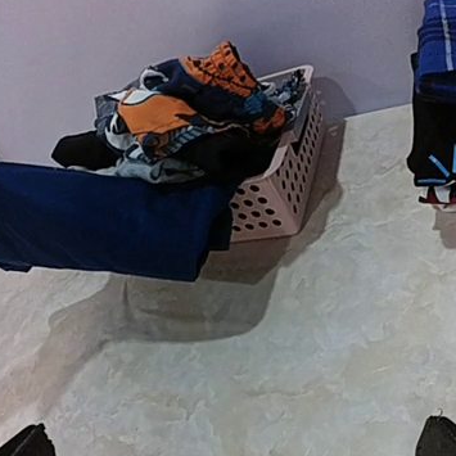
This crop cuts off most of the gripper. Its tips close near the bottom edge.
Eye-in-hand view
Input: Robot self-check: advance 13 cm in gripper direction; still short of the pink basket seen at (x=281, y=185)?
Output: yes
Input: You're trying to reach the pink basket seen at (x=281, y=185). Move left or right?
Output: right
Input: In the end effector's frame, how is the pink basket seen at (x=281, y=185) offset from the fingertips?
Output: right 4.6 cm; down 4.4 cm; forward 31.4 cm
